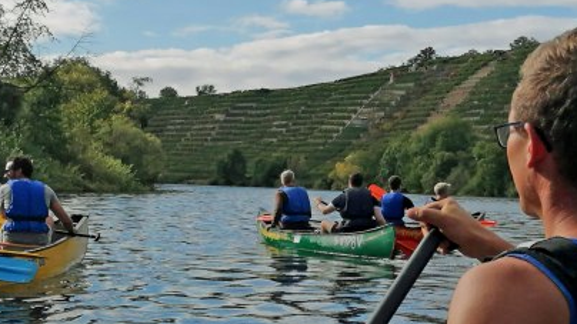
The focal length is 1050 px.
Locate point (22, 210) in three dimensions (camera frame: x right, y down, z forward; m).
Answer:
(-3.79, 0.69, 15.05)

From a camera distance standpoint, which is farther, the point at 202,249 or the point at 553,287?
the point at 202,249

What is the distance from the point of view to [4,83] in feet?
155

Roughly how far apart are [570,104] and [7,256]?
1241 cm

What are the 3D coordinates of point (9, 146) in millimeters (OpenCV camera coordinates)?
(-12463, -703, 47179)

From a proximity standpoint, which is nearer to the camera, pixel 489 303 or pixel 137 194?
pixel 489 303

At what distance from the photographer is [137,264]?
57.8ft

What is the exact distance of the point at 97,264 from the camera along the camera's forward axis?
689 inches

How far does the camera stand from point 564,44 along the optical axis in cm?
212

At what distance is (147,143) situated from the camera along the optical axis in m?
69.5

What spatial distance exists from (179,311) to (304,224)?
873 centimetres

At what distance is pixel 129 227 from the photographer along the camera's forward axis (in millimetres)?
27937

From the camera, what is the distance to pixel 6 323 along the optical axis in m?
11.2

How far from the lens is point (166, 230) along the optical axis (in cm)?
2722

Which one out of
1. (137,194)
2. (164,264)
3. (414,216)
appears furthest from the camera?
(137,194)

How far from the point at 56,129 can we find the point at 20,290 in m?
40.3

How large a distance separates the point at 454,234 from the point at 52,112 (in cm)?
4990

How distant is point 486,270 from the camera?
6.14ft

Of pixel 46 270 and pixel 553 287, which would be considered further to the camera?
pixel 46 270

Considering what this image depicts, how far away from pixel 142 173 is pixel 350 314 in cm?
5727

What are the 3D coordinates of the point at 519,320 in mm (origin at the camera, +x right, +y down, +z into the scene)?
(400, 275, 1829)

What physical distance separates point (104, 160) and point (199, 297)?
158 feet

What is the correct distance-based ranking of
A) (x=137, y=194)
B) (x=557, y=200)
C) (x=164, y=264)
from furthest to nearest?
1. (x=137, y=194)
2. (x=164, y=264)
3. (x=557, y=200)
